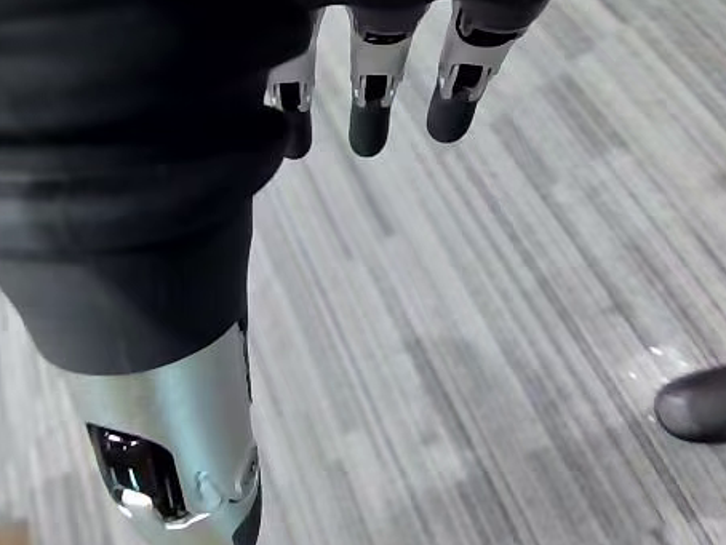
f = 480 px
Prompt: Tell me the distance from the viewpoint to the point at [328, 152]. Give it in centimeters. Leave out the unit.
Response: 81.0

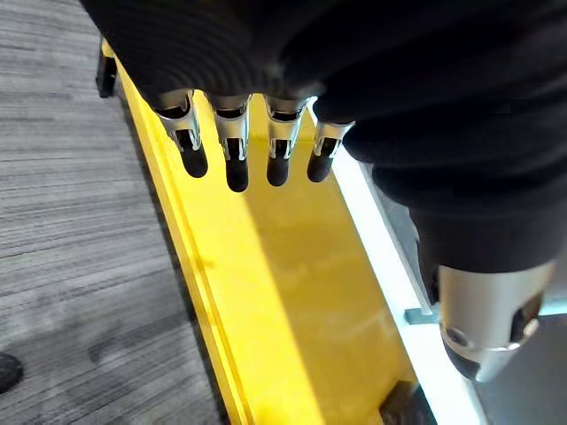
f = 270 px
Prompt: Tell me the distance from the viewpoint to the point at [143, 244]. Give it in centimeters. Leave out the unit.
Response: 54.9

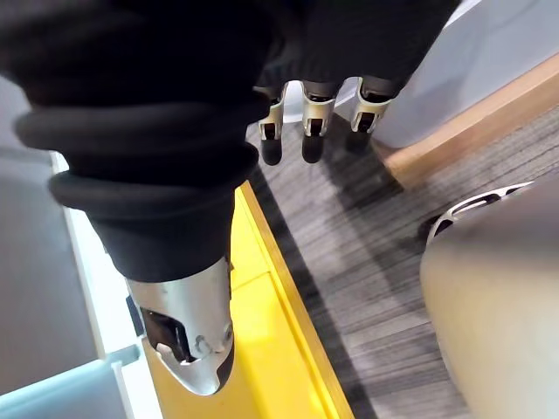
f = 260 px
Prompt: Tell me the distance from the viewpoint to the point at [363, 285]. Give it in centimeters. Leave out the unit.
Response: 58.0

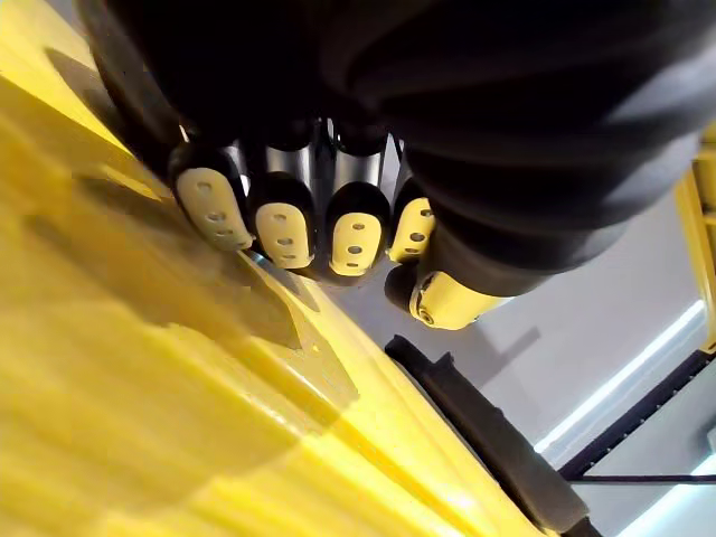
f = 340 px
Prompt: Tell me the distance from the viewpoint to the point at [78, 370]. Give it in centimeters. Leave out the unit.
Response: 3.5

